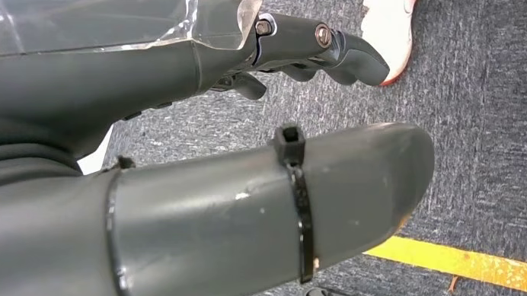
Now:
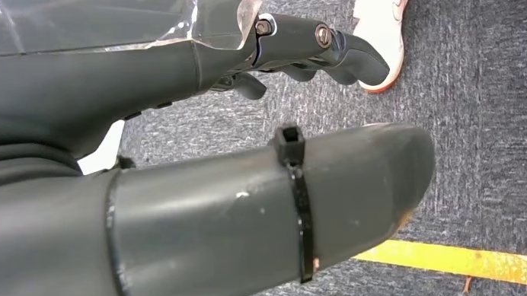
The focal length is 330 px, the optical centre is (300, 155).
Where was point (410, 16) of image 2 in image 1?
[422, 9]
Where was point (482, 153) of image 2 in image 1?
[480, 156]
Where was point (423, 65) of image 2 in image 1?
[430, 61]
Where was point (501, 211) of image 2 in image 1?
[493, 214]
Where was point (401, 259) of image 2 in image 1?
[391, 254]
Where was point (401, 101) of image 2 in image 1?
[405, 96]
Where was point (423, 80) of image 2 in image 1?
[429, 76]
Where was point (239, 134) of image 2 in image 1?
[238, 116]
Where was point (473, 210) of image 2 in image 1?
[466, 211]
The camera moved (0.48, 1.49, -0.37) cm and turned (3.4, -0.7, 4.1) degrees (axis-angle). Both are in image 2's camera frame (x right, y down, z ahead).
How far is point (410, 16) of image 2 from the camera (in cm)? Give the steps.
Match in image 1: (422, 9)
Lens distortion: small
With the camera's turn undone = (422, 9) rotated by (-3.4, 0.7, -4.1) degrees = (414, 23)
Shift in y = 23 - 16 = 7 px, too small to triangulate
Depth ≈ 66.1 cm
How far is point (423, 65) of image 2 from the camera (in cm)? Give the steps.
Match in image 1: (430, 61)
Lens distortion: small
With the camera's turn undone = (430, 61) rotated by (-3.4, 0.7, -4.1) degrees = (426, 72)
Shift in y = 72 - 65 = 7 px, too small to triangulate
Depth ≈ 62.6 cm
